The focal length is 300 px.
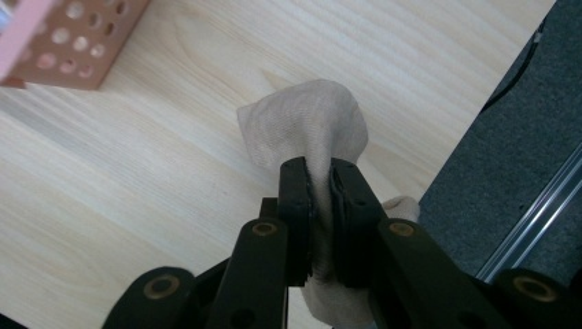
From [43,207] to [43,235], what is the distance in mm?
21

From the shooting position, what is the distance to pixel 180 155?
211 millimetres

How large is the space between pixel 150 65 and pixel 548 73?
1.042 metres

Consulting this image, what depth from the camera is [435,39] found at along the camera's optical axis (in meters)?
0.203

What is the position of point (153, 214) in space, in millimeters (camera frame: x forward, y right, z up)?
(216, -100, -37)

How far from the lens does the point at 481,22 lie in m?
0.202

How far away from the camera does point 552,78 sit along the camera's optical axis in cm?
82.8

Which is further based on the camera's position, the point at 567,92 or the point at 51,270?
the point at 567,92

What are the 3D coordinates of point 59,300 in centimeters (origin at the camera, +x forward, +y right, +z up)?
(22.4, -17.5, -10.4)

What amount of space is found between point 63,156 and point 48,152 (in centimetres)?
1.1

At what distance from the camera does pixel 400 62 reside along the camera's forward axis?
205 millimetres

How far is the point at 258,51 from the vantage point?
204mm

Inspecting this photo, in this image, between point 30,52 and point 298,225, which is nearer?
point 298,225

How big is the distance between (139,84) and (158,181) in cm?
6.9

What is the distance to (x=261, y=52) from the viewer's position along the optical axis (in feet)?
0.669

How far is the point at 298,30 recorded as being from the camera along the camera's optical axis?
202 mm

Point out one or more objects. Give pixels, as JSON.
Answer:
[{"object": "pale beige sock", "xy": [302, 129]}]

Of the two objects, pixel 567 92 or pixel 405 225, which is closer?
pixel 405 225
